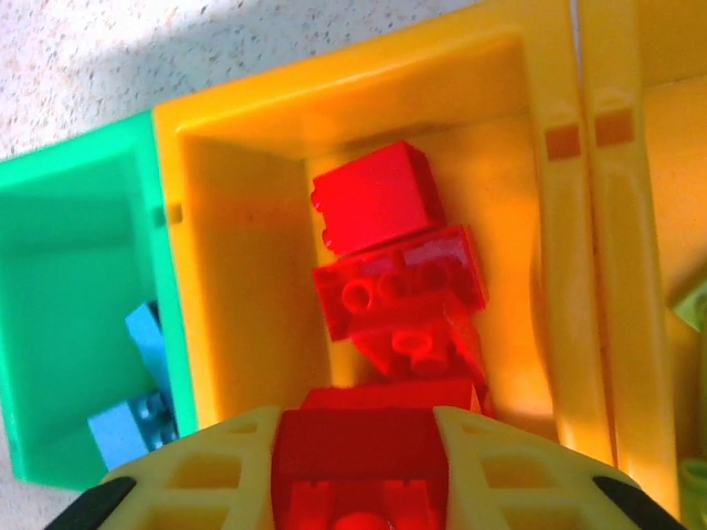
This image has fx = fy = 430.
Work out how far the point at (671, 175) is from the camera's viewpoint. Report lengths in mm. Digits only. 145
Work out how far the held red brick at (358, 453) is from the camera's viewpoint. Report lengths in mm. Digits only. 74
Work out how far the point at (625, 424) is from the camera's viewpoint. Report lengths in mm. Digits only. 92
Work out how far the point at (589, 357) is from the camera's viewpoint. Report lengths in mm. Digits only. 94
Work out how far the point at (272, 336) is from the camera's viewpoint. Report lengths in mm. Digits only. 172
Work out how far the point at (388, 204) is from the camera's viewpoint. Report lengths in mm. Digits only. 156
